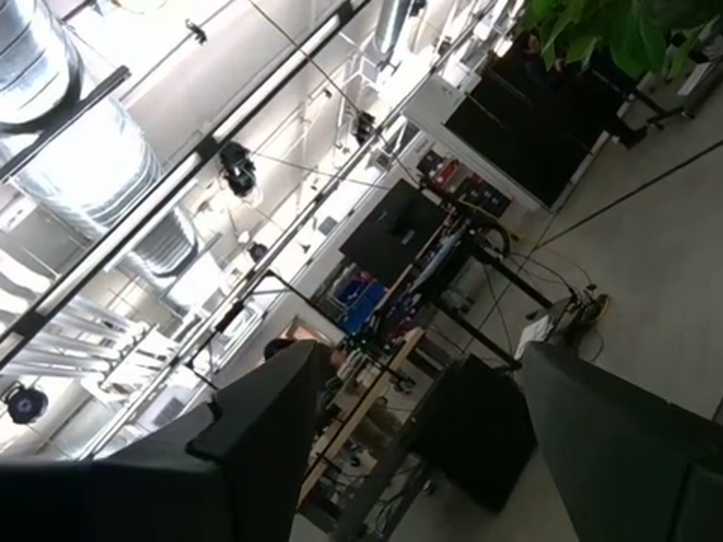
The point at (702,321) has a depth from the camera of 1.95 metres.
Seen from the camera, the point at (490,413) lies at a depth of 2.50 metres.
The point at (618,21) lies at roughly 0.28 metres from the camera.
The point at (484,378) is at a depth of 2.54 metres.
